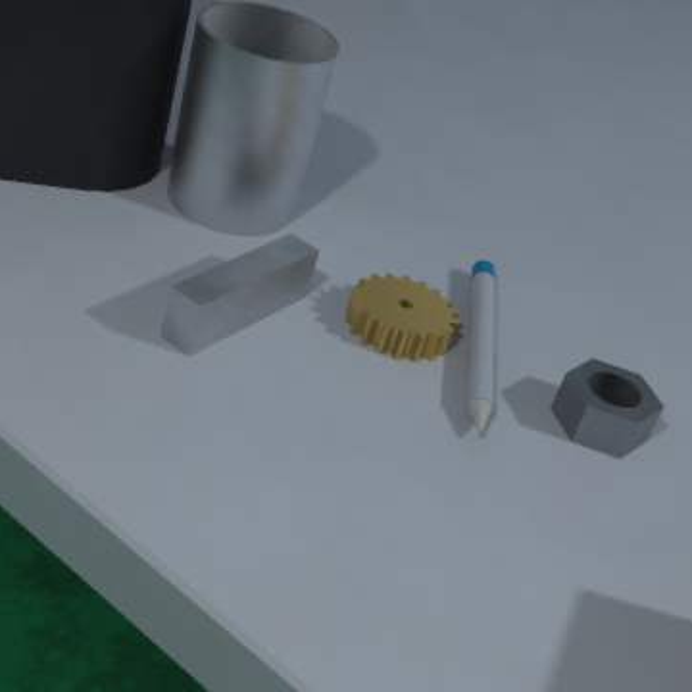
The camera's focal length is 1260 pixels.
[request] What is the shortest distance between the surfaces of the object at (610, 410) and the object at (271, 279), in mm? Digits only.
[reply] 102
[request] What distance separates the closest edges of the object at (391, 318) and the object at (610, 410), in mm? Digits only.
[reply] 44
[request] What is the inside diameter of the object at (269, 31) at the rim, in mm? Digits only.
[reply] 52
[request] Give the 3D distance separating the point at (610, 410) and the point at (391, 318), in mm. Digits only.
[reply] 86
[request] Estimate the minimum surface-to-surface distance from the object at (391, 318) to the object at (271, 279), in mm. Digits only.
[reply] 16
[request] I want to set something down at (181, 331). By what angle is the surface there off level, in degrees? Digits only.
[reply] 90
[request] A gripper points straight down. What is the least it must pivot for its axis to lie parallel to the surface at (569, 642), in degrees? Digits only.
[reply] 90
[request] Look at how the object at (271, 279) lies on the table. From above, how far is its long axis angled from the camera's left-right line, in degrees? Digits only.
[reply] 53
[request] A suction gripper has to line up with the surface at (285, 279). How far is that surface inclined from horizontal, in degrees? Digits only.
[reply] 89
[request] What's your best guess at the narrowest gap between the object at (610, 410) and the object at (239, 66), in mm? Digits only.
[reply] 136
